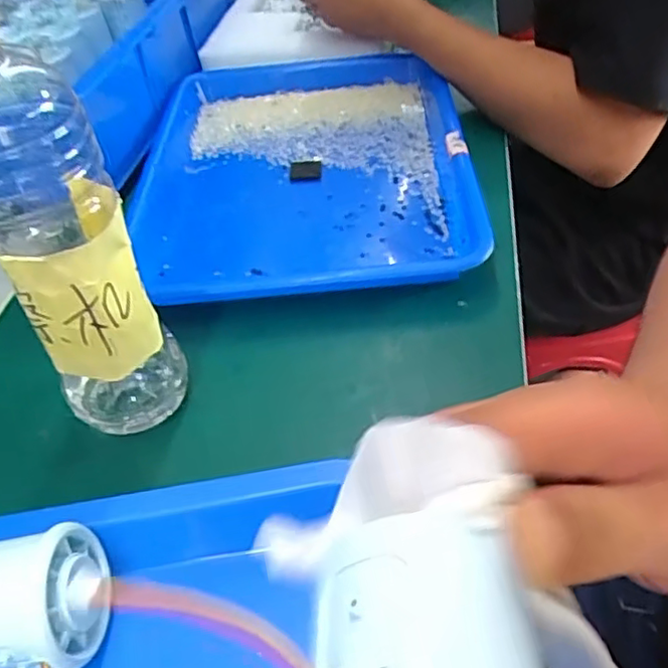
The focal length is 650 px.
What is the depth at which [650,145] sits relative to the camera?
52.1cm

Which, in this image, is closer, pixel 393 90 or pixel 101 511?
pixel 101 511

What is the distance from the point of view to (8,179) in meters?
0.261

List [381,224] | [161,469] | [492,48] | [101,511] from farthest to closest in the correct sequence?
[492,48]
[381,224]
[161,469]
[101,511]

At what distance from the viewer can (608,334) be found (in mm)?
789

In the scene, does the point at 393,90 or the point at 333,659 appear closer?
the point at 333,659

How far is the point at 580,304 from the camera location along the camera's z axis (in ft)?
2.229

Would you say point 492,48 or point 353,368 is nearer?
point 353,368

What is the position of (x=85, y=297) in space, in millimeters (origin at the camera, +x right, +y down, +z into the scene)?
(-111, -16, 297)

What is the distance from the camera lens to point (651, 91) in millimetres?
482

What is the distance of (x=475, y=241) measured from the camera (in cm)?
42.0

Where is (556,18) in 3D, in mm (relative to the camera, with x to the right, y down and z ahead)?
(189, -266, 550)

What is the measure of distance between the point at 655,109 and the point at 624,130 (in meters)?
0.026

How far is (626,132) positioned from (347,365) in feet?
1.002

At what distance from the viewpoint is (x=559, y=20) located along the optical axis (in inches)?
21.52

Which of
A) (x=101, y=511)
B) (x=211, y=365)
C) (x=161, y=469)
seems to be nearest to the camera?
(x=101, y=511)

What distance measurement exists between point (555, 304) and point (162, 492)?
0.500 meters

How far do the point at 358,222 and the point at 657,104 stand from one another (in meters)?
0.246

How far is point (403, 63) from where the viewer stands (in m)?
0.645

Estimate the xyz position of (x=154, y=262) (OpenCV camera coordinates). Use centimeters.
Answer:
(-12.6, -5.0, 46.8)

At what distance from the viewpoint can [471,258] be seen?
0.406 m

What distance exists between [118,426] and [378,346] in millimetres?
159

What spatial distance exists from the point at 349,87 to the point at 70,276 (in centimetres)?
43.9
